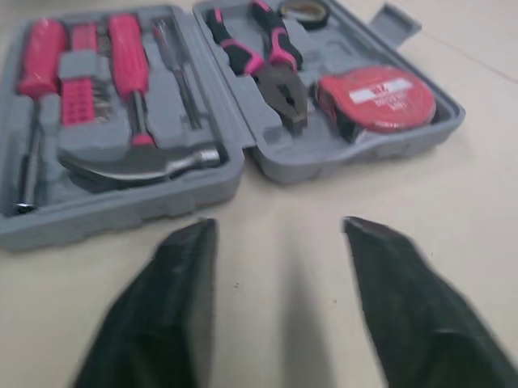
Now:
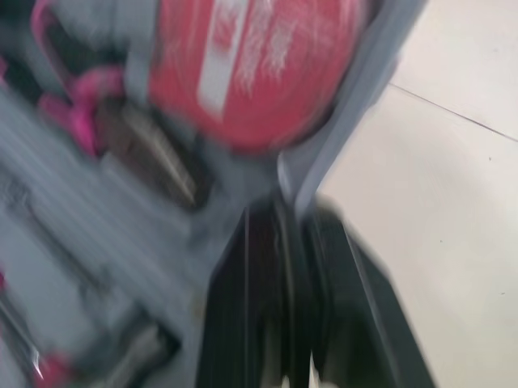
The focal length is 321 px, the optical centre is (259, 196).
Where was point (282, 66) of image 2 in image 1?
moved
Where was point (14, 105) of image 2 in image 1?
out of view
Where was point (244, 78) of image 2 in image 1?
moved
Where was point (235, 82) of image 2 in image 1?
moved
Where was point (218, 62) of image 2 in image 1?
moved
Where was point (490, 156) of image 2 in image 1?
out of view
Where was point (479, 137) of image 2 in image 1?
out of view
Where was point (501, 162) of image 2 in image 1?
out of view
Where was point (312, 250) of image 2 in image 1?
on the gripper
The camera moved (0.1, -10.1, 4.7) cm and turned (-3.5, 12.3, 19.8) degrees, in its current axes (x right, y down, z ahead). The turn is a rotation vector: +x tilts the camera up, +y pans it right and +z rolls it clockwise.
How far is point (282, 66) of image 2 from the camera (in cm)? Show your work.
Same point in image 1: it moved, so can't triangulate
Depth by eye: about 6.4 cm
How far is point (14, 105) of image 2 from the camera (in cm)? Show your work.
Same point in image 1: out of view, so can't triangulate
Depth by eye: about 14.5 cm
